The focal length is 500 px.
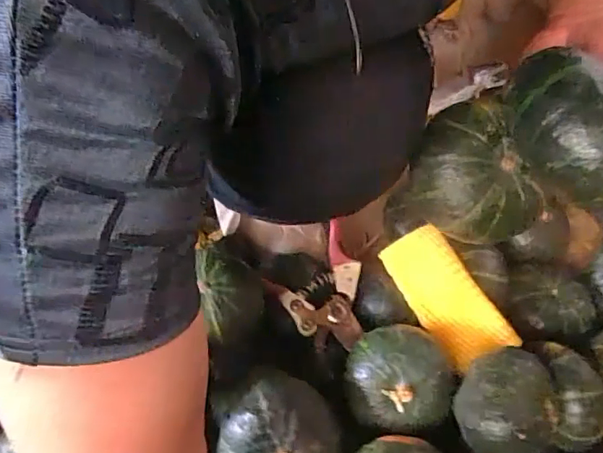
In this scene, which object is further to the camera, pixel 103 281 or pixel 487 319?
pixel 487 319

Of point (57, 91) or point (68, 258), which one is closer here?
point (57, 91)

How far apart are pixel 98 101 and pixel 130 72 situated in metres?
0.012

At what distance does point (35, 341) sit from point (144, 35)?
0.365ft

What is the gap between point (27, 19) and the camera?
12.2cm

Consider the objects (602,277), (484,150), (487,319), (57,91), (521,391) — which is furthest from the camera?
(602,277)

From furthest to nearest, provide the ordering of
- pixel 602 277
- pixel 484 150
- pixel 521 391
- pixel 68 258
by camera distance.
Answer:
pixel 602 277, pixel 521 391, pixel 484 150, pixel 68 258

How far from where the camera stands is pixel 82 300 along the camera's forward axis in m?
0.172

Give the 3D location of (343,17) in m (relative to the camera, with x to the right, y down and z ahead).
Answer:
(0.016, -0.081, 0.194)

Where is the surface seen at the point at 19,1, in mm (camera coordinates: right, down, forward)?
(-68, -54, 120)

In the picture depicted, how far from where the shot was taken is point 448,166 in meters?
0.324

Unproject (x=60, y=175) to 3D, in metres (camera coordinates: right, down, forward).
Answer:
(-0.071, -0.015, 0.146)

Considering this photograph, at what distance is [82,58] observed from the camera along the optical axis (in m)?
0.133

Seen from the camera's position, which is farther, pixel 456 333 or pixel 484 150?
pixel 456 333

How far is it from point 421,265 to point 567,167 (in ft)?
0.787

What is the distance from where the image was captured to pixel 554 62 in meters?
0.270

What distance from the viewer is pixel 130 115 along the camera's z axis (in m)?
0.148

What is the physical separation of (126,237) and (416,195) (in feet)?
0.732

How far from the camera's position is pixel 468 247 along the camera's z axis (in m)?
0.506

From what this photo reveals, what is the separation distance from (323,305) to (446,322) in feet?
0.387

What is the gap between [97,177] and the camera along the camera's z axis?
0.153 m

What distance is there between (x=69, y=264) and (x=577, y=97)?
0.807 ft

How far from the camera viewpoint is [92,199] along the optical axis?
6.12 inches
